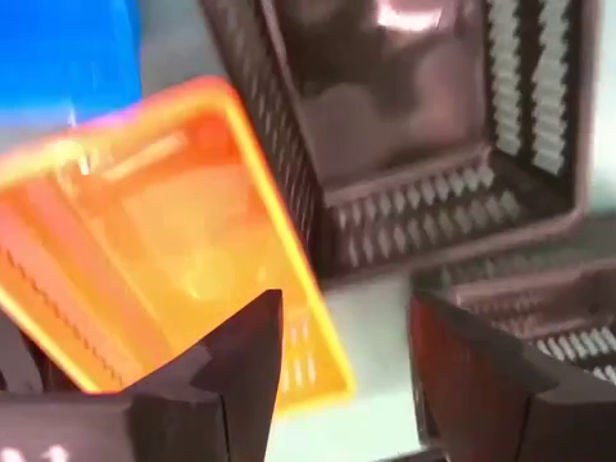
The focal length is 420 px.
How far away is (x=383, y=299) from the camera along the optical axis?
0.796 feet

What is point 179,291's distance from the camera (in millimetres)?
225

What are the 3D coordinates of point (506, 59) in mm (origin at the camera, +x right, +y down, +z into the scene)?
(83, -72, 173)

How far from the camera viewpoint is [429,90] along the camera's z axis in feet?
0.59

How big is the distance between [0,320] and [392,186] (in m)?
0.21

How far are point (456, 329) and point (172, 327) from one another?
0.19 m

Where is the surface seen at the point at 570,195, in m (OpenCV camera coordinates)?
(0.103, -0.014, 0.161)

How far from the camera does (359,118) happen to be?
7.35 inches

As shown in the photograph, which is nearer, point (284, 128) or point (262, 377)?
point (262, 377)

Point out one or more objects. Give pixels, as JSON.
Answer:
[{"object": "orange basket", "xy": [134, 244]}]

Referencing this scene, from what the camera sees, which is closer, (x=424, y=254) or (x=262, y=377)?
(x=262, y=377)

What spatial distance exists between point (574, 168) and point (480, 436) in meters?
0.12

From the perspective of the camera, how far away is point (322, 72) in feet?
0.58

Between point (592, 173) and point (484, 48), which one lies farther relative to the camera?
point (592, 173)

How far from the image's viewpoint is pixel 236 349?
2.79 inches

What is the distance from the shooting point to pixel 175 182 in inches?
7.56

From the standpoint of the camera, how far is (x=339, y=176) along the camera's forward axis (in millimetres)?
201

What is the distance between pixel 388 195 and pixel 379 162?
0.02m
